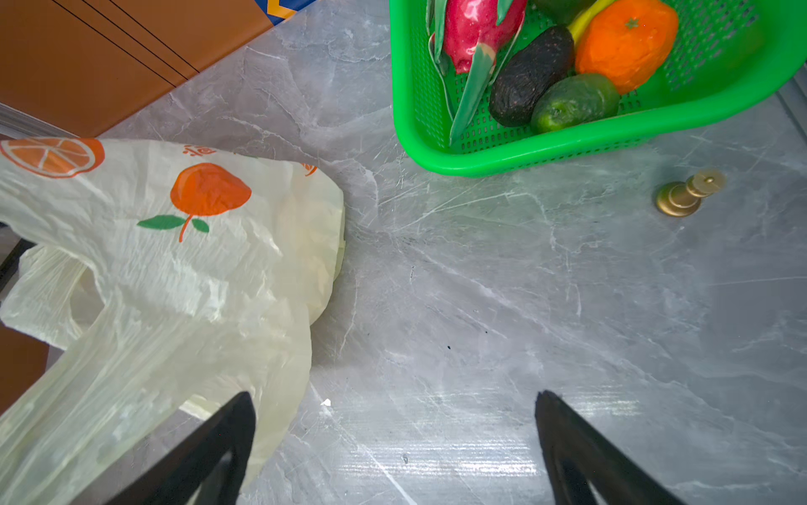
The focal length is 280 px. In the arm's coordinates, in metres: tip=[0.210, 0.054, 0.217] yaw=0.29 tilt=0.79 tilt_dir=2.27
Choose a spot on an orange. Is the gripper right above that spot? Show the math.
Orange: at (626, 41)
Spot straight below the gripper: (469, 346)
Gap right in the image ~ 0.152 m
Gap up in the image ~ 0.235 m
Image right, in the arm's axes = (cos(yaw), sin(yaw)) = (cos(0.29), sin(0.29)) = (0.958, 0.286)
Image up, in the arm's axes = (-sin(yaw), cos(yaw)) = (-0.286, 0.958)
Move = gap right * image right + gap up * image up = 0.152 * (0.958, 0.286) + 0.235 * (-0.286, 0.958) = (0.078, 0.269) m
New position = tip + move = (0.210, 0.054) + (0.078, 0.269) = (0.288, 0.323) m
Length of the move = sqrt(0.078**2 + 0.269**2) = 0.280 m
Lined up (within 0.02 m)? 0.280 >= 0.02, so no
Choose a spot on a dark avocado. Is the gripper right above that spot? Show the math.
Dark avocado: at (531, 74)
Spot straight below the gripper: (469, 346)
Gap right in the image ~ 0.077 m
Gap up in the image ~ 0.226 m
Image right, in the arm's axes = (cos(yaw), sin(yaw)) = (cos(0.29), sin(0.29)) = (0.958, 0.286)
Image up, in the arm's axes = (-sin(yaw), cos(yaw)) = (-0.286, 0.958)
Move = gap right * image right + gap up * image up = 0.077 * (0.958, 0.286) + 0.226 * (-0.286, 0.958) = (0.009, 0.239) m
New position = tip + move = (0.210, 0.054) + (0.009, 0.239) = (0.219, 0.293) m
Length of the move = sqrt(0.009**2 + 0.239**2) = 0.239 m
Lined up (within 0.02 m)? 0.239 >= 0.02, so no
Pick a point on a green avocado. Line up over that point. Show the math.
Green avocado: at (574, 102)
Spot straight below the gripper: (469, 346)
Gap right in the image ~ 0.104 m
Gap up in the image ~ 0.184 m
Image right, in the arm's axes = (cos(yaw), sin(yaw)) = (cos(0.29), sin(0.29)) = (0.958, 0.286)
Image up, in the arm's axes = (-sin(yaw), cos(yaw)) = (-0.286, 0.958)
Move = gap right * image right + gap up * image up = 0.104 * (0.958, 0.286) + 0.184 * (-0.286, 0.958) = (0.047, 0.206) m
New position = tip + move = (0.210, 0.054) + (0.047, 0.206) = (0.257, 0.260) m
Length of the move = sqrt(0.047**2 + 0.206**2) = 0.211 m
Lined up before moving (within 0.02 m)? 0.211 >= 0.02, so no
